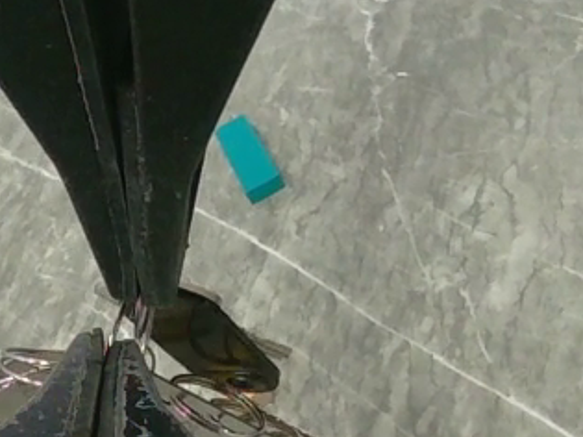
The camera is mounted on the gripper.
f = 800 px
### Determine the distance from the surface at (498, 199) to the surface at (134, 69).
About 408mm.

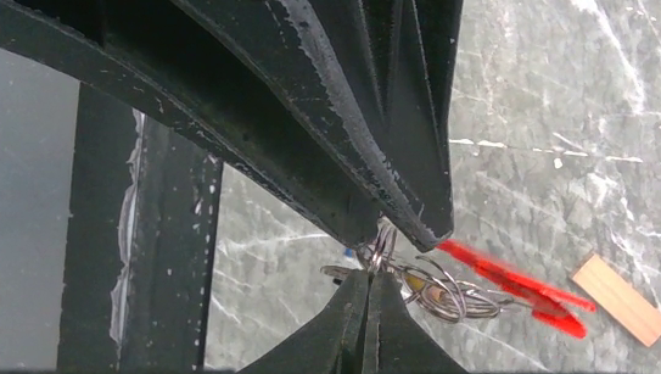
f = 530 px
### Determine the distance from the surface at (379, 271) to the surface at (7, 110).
About 423mm.

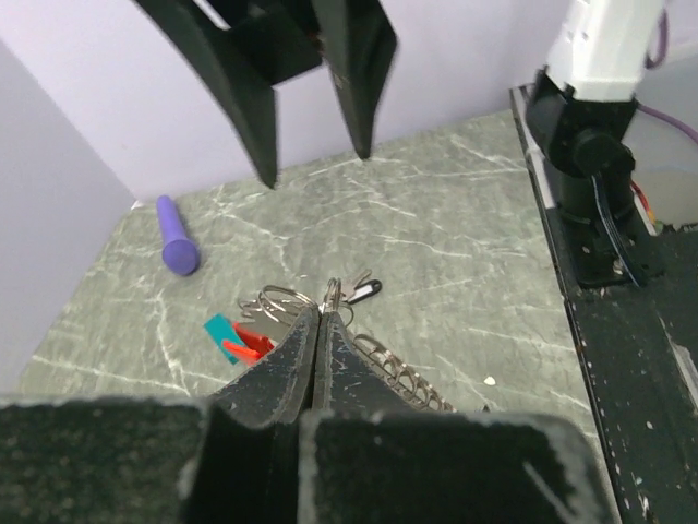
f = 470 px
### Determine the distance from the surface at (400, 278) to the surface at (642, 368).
About 241mm.

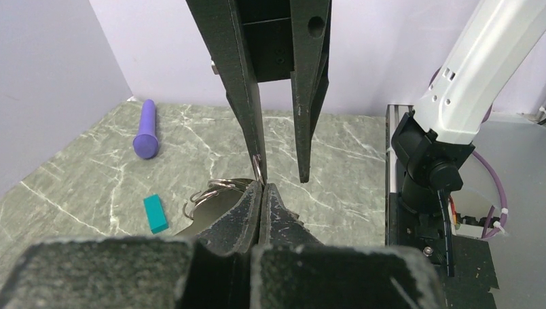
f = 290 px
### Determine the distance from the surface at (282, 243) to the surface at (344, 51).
About 607mm.

